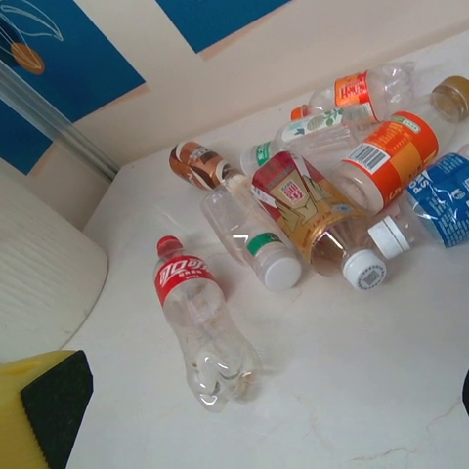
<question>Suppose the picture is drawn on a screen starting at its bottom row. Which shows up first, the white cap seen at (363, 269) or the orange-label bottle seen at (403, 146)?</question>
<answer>the white cap</answer>
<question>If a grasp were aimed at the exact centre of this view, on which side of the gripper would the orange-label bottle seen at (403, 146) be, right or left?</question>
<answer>right</answer>
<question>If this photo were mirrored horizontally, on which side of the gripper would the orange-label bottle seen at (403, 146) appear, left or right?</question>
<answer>left</answer>
